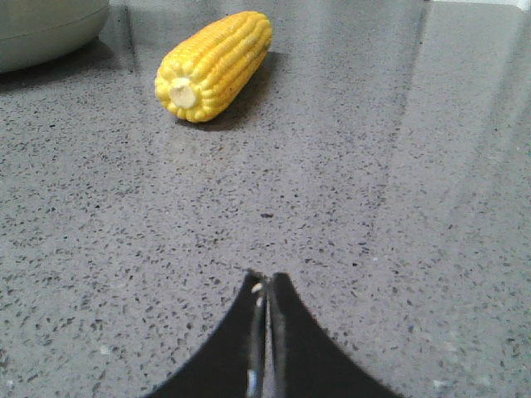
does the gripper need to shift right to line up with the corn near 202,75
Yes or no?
No
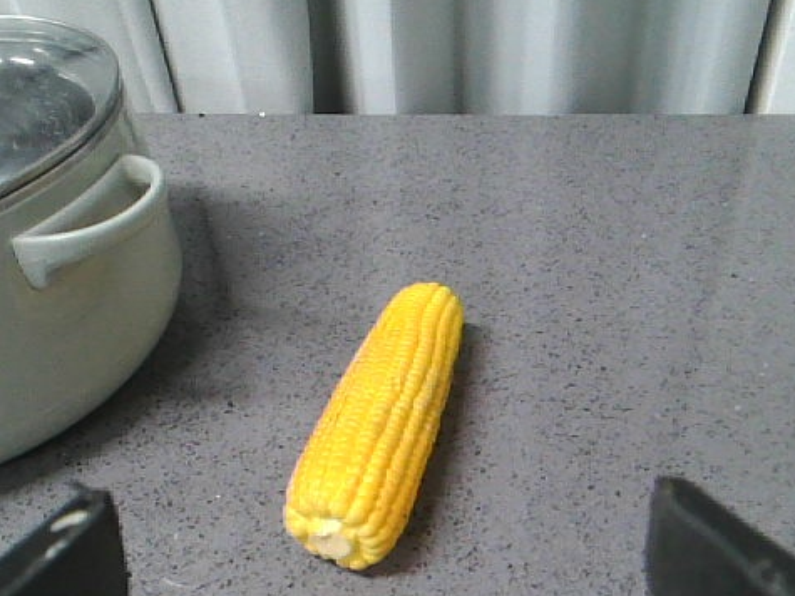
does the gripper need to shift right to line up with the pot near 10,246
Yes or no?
No
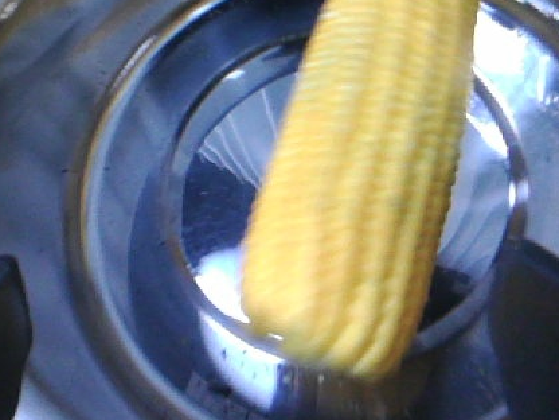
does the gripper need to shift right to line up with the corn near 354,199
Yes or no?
Yes
